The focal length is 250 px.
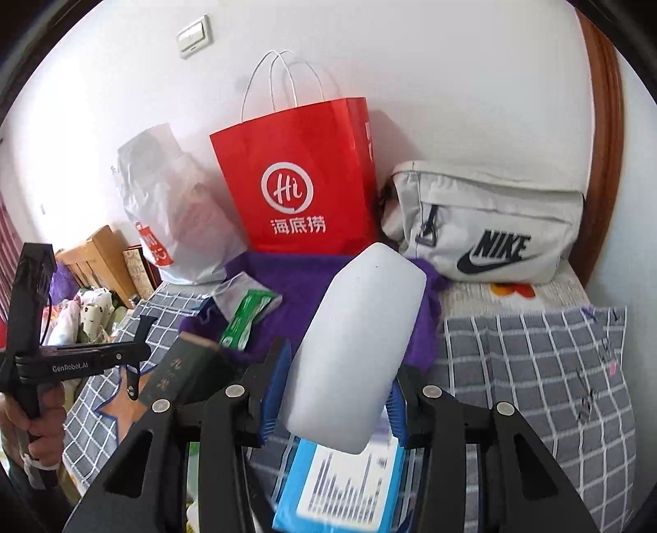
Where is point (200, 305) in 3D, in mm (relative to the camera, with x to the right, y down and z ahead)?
(-250, 50, 428)

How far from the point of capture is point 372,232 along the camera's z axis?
1.292 feet

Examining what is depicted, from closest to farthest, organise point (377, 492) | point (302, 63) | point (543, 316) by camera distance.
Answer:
point (377, 492) < point (543, 316) < point (302, 63)

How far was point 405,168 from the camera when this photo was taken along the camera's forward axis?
32.3 centimetres

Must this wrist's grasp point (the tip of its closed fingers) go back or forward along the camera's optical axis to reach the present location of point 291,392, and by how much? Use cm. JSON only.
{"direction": "back", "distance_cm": 4.1}

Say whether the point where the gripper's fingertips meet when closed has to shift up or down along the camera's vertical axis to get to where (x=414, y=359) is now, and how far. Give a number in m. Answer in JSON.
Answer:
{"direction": "down", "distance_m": 0.050}

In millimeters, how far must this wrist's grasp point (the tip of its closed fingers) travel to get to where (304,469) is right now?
123

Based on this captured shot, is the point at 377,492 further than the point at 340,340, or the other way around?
the point at 377,492

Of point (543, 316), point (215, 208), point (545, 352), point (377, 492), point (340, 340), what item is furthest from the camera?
point (215, 208)

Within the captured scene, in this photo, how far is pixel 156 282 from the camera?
2.546 ft

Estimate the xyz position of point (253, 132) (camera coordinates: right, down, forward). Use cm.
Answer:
(-11.5, -21.2, 30.9)

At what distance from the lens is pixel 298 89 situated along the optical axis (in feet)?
1.152

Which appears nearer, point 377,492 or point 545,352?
point 377,492

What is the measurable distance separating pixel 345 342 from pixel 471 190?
31.0cm

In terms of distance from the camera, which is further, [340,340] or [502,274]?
[502,274]

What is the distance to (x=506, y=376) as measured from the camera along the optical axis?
0.764 ft

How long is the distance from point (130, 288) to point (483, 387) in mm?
1131

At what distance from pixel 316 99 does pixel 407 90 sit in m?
0.157

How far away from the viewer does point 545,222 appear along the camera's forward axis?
0.269 meters

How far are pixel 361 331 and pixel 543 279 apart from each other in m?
0.405

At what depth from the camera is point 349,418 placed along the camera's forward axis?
3.26 inches

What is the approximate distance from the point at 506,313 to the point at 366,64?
0.448 m

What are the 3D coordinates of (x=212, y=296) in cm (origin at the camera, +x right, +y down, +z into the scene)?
(-20.1, 3.0, 38.7)

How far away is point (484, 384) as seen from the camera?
9.12 inches

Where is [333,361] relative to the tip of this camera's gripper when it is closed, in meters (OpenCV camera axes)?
(-0.001, -0.006, -0.040)

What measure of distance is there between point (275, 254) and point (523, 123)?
524 mm

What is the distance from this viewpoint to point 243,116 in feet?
1.299
